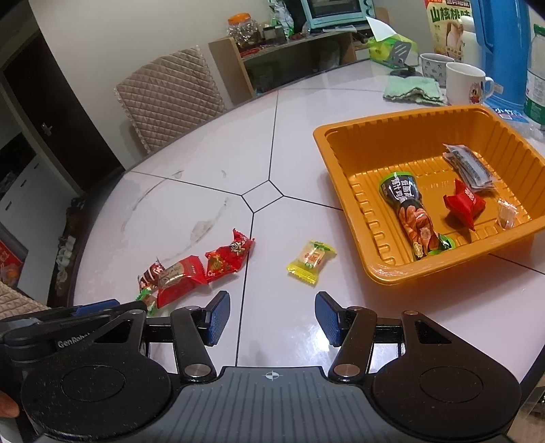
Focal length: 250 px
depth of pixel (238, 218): 33 cm
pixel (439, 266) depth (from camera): 14 cm
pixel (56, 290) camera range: 148 cm
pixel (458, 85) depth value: 31 cm
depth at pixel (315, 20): 89 cm
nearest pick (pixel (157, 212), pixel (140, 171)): Pixel (157, 212)
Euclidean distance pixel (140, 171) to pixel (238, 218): 36 cm
